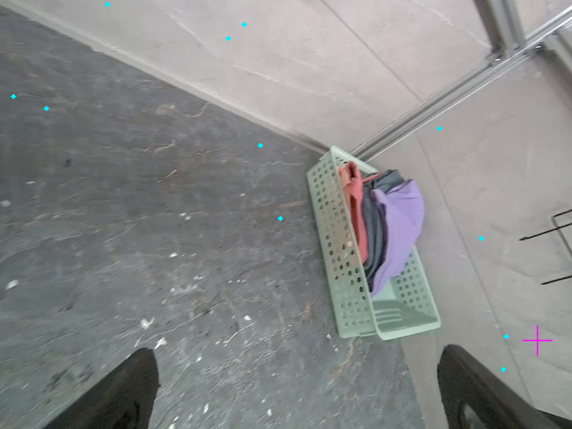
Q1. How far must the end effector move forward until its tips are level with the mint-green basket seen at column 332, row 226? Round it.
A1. approx. 40 cm

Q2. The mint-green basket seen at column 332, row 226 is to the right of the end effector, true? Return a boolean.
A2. true

